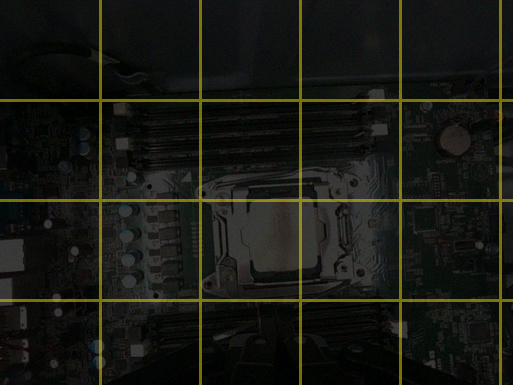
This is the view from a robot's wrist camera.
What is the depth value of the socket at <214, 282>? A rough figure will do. The socket at <214, 282> sits about 191 mm away.
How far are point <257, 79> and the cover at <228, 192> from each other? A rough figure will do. About 70 mm.
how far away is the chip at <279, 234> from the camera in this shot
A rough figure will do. It's about 188 mm away.
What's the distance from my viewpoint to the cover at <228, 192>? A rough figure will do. The cover at <228, 192> sits about 191 mm away.
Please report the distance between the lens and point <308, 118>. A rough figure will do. The depth is 197 mm.
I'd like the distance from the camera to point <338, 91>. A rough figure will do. 199 mm from the camera.
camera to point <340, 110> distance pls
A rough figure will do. The depth is 199 mm.
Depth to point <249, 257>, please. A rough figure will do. It's about 188 mm away.
